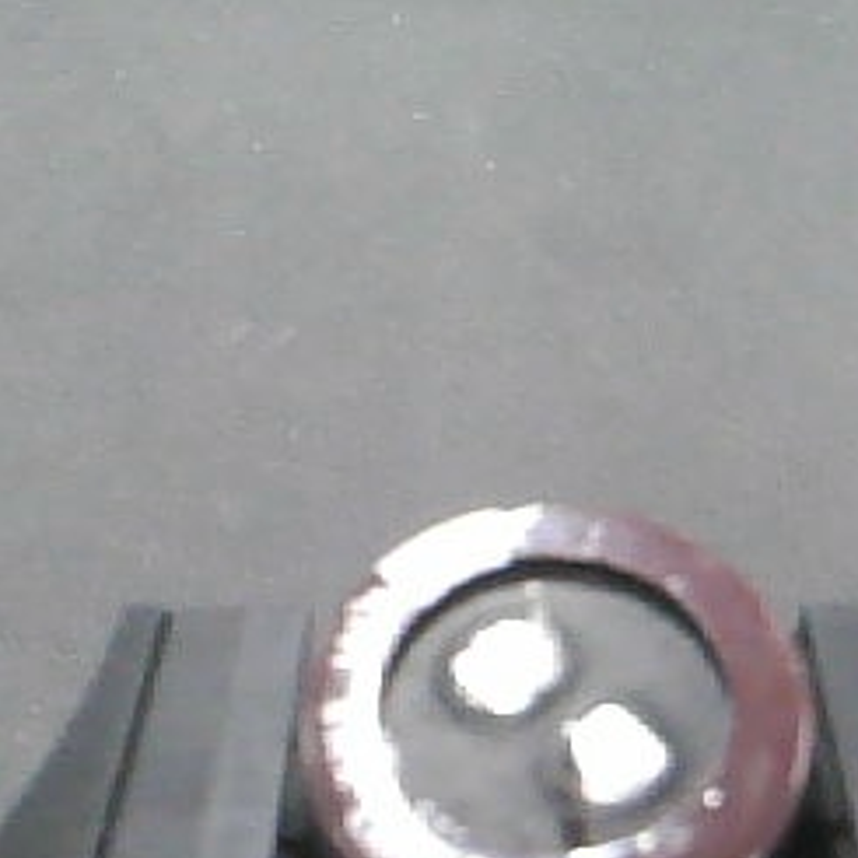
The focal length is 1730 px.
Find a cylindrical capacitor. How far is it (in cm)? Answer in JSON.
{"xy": [558, 726], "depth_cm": 9.6}
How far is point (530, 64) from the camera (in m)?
0.698
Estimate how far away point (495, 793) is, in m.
0.092
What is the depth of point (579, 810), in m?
0.093
